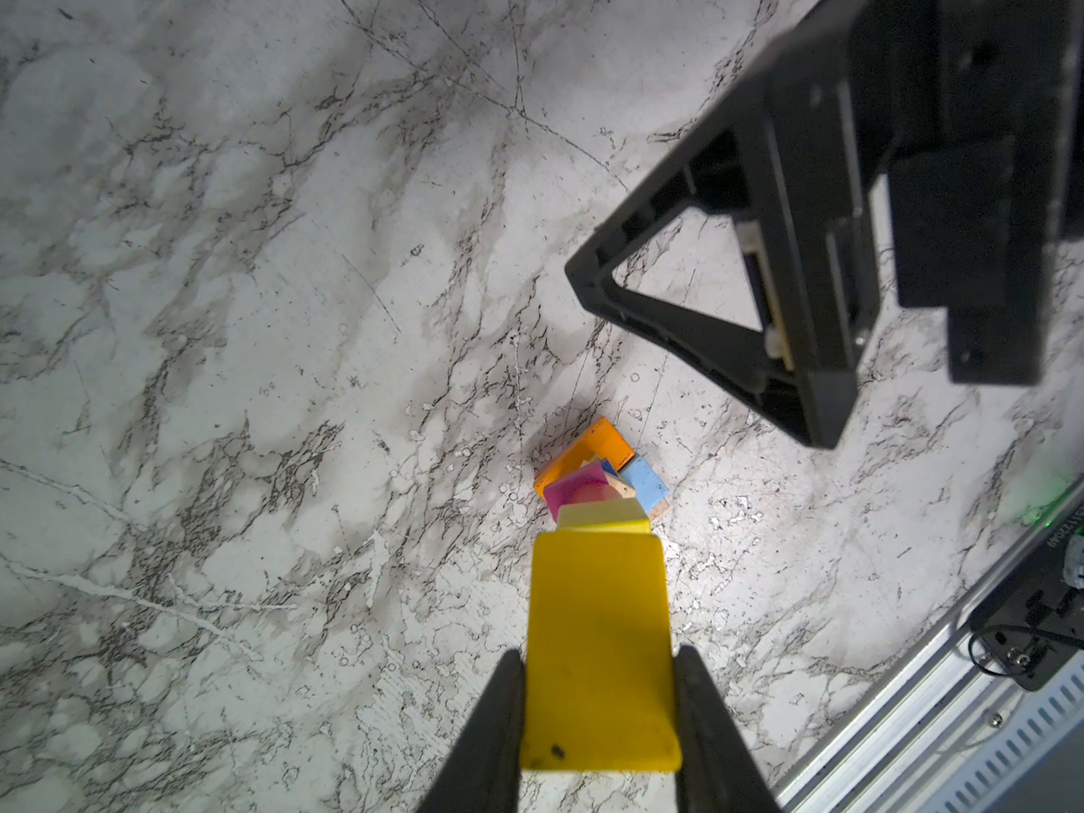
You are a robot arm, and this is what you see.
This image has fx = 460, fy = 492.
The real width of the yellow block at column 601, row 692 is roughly 1 in.
